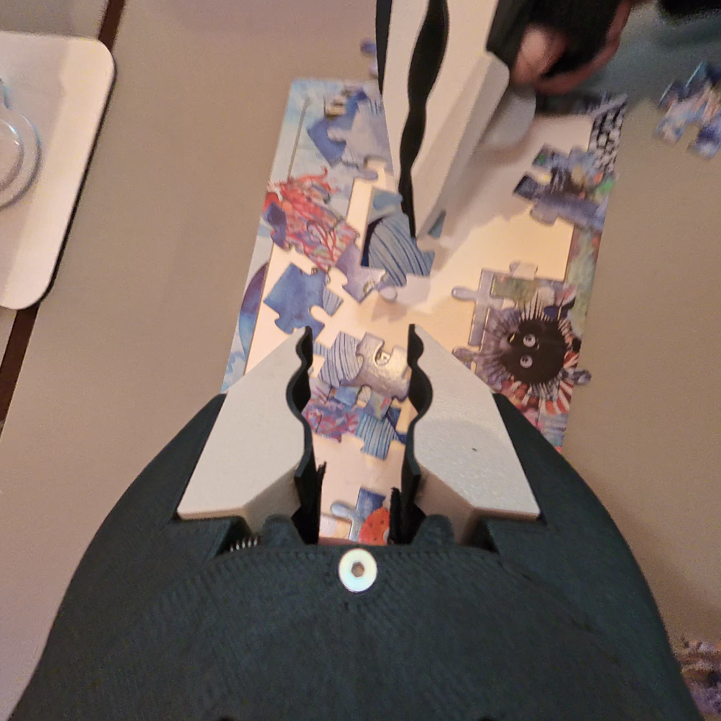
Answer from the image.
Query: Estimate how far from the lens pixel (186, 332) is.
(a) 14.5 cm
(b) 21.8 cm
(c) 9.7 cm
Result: b
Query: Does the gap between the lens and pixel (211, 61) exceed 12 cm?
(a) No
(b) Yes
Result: b
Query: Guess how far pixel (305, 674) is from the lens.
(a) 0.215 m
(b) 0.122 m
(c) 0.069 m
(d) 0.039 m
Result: d
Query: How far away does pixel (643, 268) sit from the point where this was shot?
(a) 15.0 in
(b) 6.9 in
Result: b
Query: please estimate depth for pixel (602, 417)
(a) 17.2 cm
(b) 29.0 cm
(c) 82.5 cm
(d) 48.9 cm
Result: a
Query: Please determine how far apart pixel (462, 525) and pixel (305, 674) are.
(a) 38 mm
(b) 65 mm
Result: a
